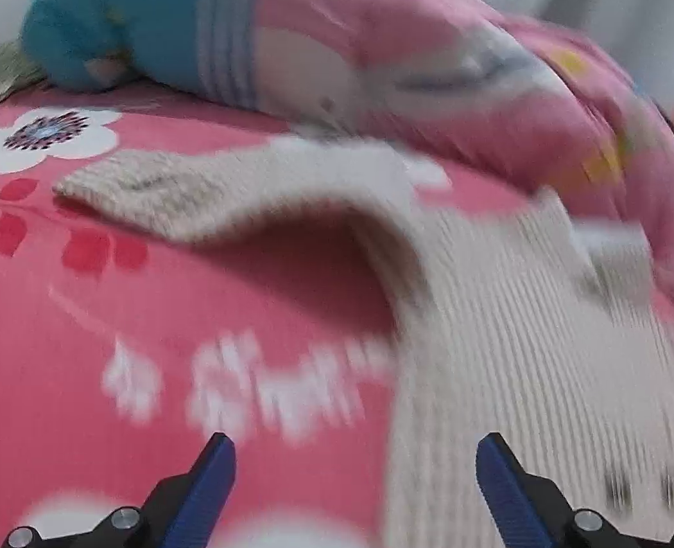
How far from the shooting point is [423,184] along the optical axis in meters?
0.521

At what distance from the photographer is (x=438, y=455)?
0.664 feet

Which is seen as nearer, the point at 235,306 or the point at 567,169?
the point at 235,306

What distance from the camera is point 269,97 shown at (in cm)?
54.6

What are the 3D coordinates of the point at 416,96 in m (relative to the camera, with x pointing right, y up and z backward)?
(0.118, 0.279, -0.561)

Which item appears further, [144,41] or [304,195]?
[144,41]

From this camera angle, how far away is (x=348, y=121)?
60.1 centimetres

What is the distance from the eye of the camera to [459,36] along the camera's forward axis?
19.17 inches

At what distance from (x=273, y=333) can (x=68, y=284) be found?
0.156 meters

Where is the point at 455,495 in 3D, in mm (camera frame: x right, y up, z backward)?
(65, -119, -185)

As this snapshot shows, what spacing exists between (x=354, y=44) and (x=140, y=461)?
1.805ft

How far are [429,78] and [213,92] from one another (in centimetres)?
32.1

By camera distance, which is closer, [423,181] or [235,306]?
[235,306]

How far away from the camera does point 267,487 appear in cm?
17.4

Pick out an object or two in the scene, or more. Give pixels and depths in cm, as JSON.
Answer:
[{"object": "bed", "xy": [31, 327], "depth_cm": 20.1}, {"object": "rolled quilt", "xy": [384, 56], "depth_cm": 52.0}]

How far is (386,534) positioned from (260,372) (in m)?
0.118

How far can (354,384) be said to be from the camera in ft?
0.786

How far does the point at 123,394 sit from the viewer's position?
19.0 cm
